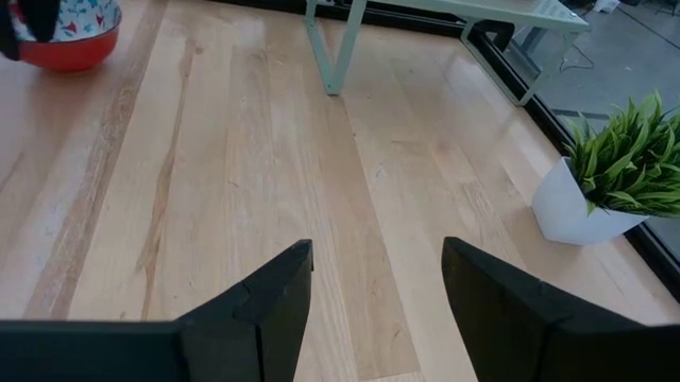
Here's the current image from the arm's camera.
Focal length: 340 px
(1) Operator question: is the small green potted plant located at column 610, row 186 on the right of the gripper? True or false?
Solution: true
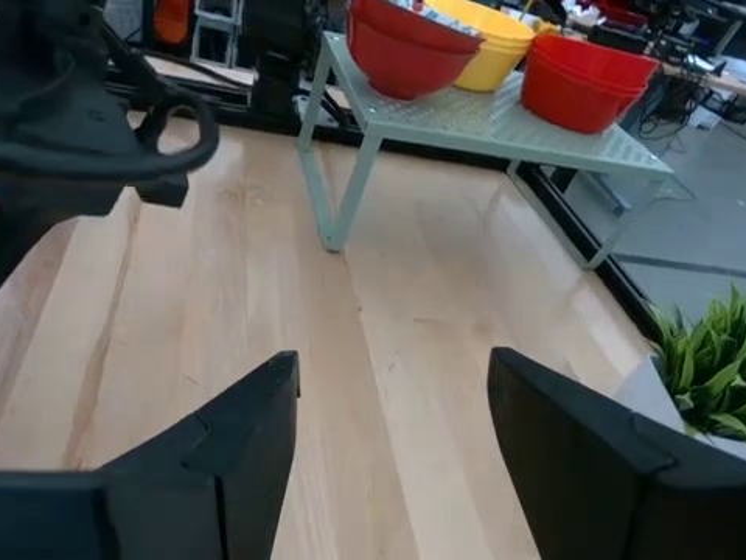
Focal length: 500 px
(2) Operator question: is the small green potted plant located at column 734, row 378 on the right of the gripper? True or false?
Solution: true
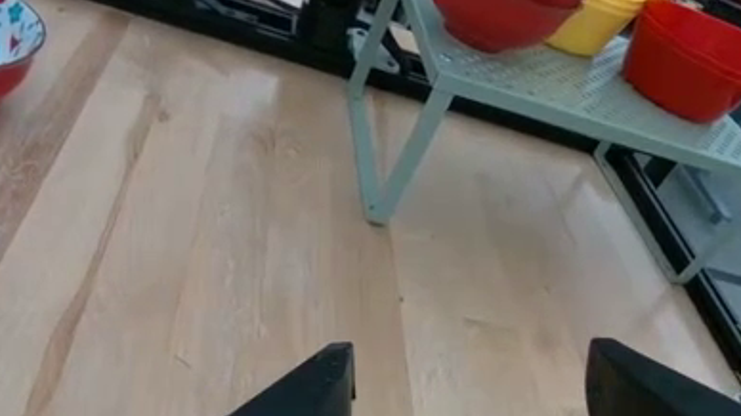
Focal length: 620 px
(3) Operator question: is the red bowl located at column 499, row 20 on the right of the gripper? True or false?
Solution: true
